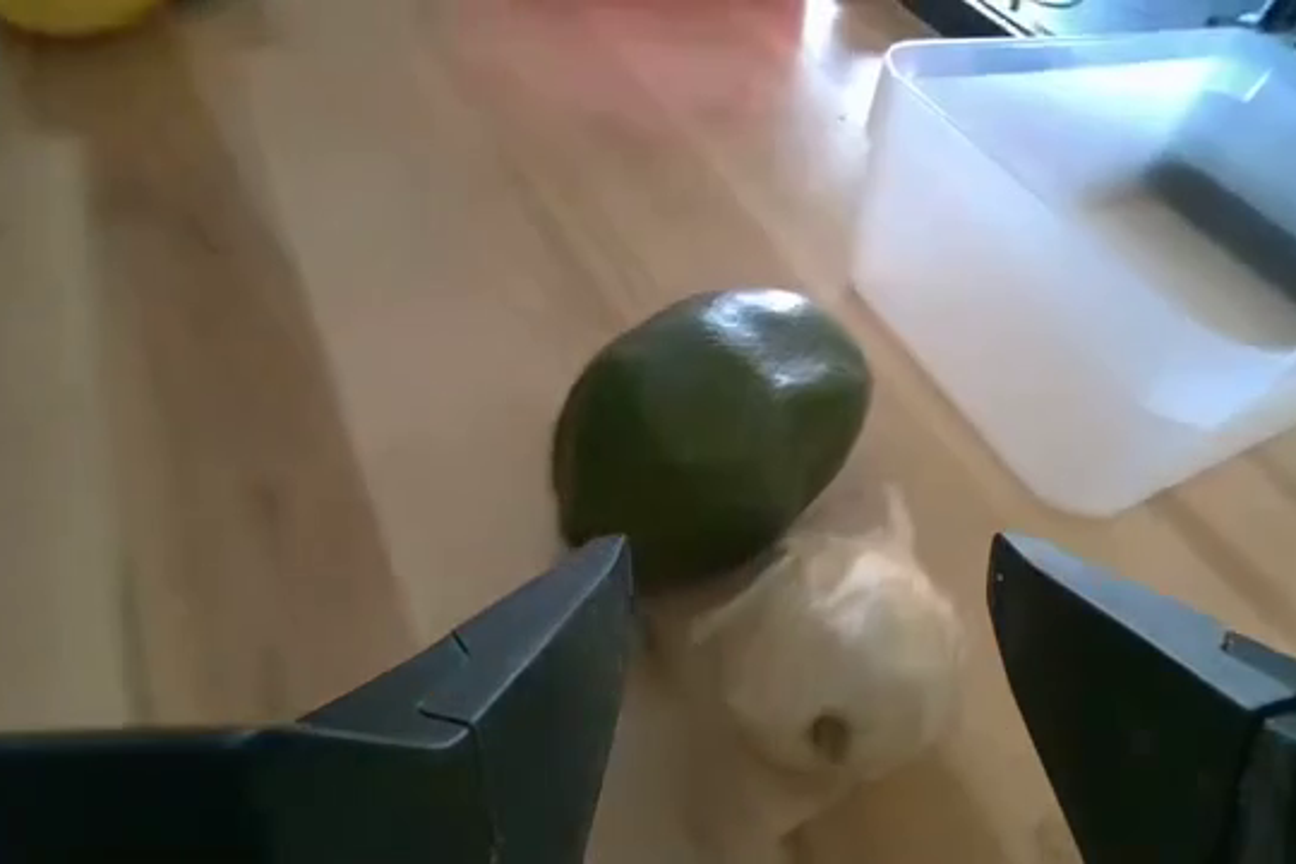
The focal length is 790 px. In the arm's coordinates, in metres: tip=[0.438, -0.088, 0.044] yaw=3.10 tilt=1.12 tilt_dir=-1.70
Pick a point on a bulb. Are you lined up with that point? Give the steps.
Bulb: at (836, 649)
Spot straight below the gripper: (792, 636)
Offset right in the picture ≈ 0.007 m
Offset up in the picture ≈ -0.002 m
Picture right, in the arm's axes = (cos(yaw), sin(yaw)) = (cos(3.10), sin(3.10)) = (-0.999, 0.042)
Picture up, in the arm's axes = (-sin(yaw), cos(yaw)) = (-0.042, -0.999)
Move = offset right × picture right + offset up × picture up = 0.007 × (-0.999, 0.042) + (-0.002) × (-0.042, -0.999) = (-0.007, 0.002) m
Goal = tip + move = (0.438, -0.088) + (-0.007, 0.002) = (0.431, -0.086) m
Distance to move = √((-0.007)² + 0.002²) = 0.007 m
Lined up (within 0.02 m)? 0.007 < 0.02, so yes
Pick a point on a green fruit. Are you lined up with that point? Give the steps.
Green fruit: at (716, 433)
Spot straight below the gripper: (792, 636)
Offset right in the picture ≈ -0.014 m
Offset up in the picture ≈ 0.035 m
Picture right, in the arm's axes = (cos(yaw), sin(yaw)) = (cos(3.10), sin(3.10)) = (-0.999, 0.042)
Picture up, in the arm's axes = (-sin(yaw), cos(yaw)) = (-0.042, -0.999)
Move = offset right × picture right + offset up × picture up = -0.014 × (-0.999, 0.042) + 0.035 × (-0.042, -0.999) = (0.013, -0.036) m
Goal = tip + move = (0.438, -0.088) + (0.013, -0.036) = (0.451, -0.124) m
Distance to move = √(0.013² + (-0.036)²) = 0.038 m
Lined up (within 0.02 m)? 0.038 ≥ 0.02, so no
